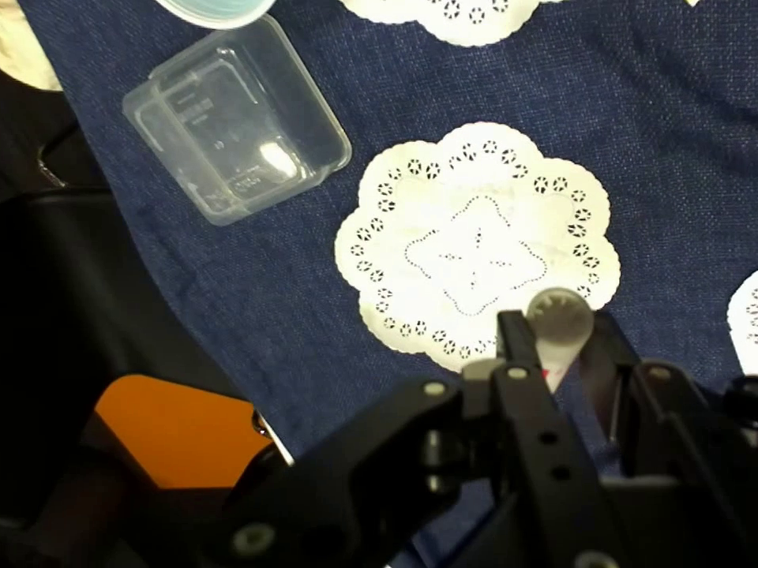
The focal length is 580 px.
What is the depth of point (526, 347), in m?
0.143
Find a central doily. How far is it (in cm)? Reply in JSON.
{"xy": [467, 237], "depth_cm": 50.0}
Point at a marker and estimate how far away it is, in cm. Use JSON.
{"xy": [560, 317], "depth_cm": 16.1}
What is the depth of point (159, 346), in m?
0.985
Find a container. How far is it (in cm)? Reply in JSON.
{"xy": [238, 121], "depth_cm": 41.9}
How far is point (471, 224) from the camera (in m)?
0.492
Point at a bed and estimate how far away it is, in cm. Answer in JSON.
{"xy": [711, 182], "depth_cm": 43.7}
